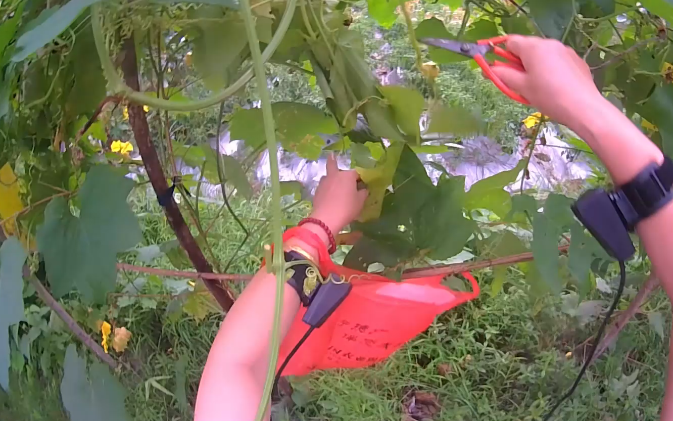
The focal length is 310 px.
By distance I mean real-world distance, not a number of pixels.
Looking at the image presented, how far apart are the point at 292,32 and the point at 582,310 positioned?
4.905ft

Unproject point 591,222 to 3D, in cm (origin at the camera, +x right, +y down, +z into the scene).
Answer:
(20.2, 1.1, 18.9)

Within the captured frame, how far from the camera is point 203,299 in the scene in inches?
34.17

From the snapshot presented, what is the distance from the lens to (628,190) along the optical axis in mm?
162

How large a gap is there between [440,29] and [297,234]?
1.214ft

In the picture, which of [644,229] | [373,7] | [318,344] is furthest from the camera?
[373,7]

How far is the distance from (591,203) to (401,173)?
355mm

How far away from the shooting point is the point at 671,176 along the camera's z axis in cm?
12.8

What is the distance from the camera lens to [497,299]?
123.1cm

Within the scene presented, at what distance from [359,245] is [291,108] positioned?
0.949 ft

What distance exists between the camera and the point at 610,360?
82.4cm

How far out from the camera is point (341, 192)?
42.7cm

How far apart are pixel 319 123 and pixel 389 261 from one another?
31.6 cm

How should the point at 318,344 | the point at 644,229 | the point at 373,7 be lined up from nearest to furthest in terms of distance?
the point at 644,229 < the point at 318,344 < the point at 373,7

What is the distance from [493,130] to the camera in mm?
2339

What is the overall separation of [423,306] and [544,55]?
1.415 ft

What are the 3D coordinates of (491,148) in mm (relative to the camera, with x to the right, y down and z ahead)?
(1445, -594, 2637)

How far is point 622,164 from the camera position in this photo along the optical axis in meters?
0.16

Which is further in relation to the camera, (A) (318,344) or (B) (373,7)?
(B) (373,7)

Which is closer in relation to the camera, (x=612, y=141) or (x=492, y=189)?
(x=612, y=141)

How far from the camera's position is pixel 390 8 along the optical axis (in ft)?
1.66

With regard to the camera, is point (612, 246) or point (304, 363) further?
point (304, 363)

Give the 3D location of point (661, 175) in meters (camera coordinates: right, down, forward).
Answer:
(0.235, -0.026, 0.133)
